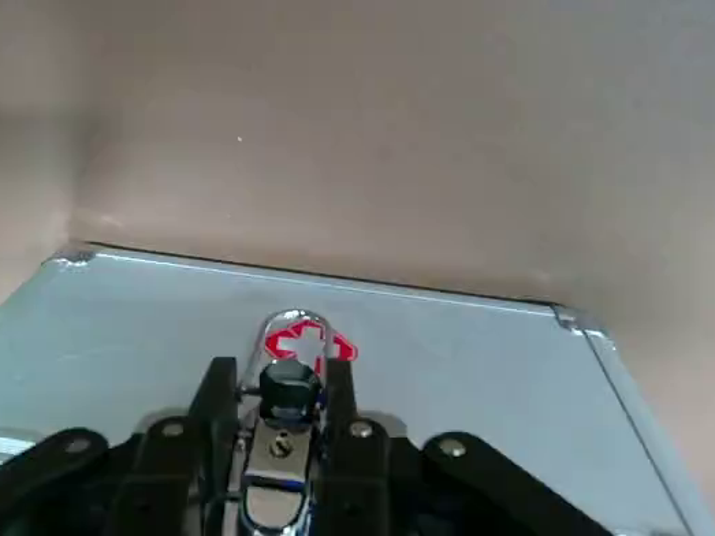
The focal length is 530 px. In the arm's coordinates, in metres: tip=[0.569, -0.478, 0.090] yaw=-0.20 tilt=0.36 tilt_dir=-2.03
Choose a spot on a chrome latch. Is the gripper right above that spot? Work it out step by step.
Chrome latch: at (274, 490)
Where the gripper would land: (283, 387)
Offset right in the picture ≈ 0.003 m
Offset up in the picture ≈ -0.001 m
Picture right, in the arm's axes = (cos(yaw), sin(yaw)) = (cos(-0.20), sin(-0.20)) = (0.980, -0.199)
Picture up, in the arm's axes = (-sin(yaw), cos(yaw)) = (0.199, 0.980)
Move = offset right * picture right + offset up * picture up = 0.003 * (0.980, -0.199) + (-0.001) * (0.199, 0.980) = (0.003, -0.002) m
Goal = tip + move = (0.569, -0.478) + (0.003, -0.002) = (0.572, -0.480) m
Length of the move = sqrt(0.003^2 + (-0.002)^2) = 0.004 m
Lined up (within 0.02 m)? 0.004 < 0.02, so yes
